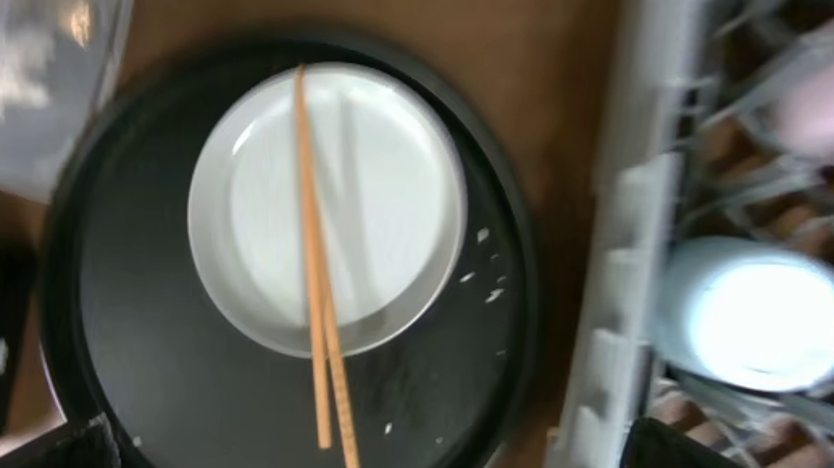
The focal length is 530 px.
> What's the fingertip-to-target distance if the target is the pale round plate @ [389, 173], in cm?
26.5 cm
